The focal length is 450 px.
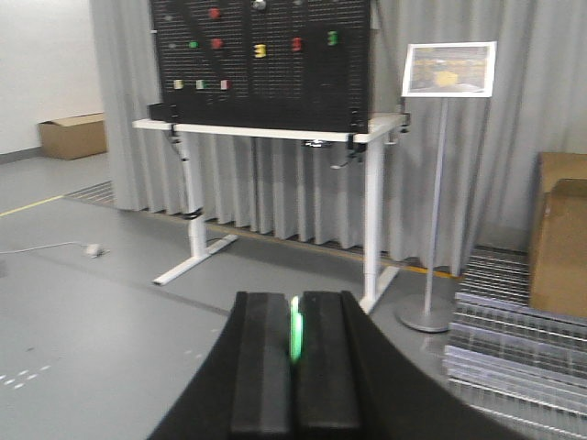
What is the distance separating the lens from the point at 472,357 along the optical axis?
5.094 ft

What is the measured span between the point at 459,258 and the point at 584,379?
884mm

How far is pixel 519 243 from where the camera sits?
7.262 feet

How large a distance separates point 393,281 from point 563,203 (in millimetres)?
949

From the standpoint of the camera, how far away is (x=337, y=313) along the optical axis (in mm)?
109

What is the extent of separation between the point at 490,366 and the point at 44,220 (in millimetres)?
3057

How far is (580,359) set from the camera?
1.482 meters

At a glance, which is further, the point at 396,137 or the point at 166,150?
the point at 166,150

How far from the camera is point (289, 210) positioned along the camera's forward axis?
8.844ft

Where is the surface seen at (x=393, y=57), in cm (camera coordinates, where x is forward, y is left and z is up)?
(210.1, -46.5, 68.7)

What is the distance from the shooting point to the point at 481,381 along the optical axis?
1.542 meters

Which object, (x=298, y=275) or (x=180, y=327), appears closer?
(x=180, y=327)

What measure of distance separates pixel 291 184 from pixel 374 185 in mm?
830

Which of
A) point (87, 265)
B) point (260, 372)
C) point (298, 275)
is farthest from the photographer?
point (87, 265)

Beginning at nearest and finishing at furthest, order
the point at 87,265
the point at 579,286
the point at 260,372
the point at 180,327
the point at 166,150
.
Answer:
the point at 260,372, the point at 579,286, the point at 180,327, the point at 87,265, the point at 166,150

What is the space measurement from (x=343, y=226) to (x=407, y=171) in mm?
476

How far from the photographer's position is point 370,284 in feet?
6.661

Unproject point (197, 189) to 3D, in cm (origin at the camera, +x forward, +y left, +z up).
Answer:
(244.9, 51.4, 9.0)

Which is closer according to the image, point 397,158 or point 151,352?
point 151,352

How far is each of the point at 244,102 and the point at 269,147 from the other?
31.31 inches

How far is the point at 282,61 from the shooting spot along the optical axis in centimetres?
168.7

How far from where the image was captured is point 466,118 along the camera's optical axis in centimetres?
204.7

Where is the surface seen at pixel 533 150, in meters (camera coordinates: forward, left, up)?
(2.051, -1.077, 0.248)
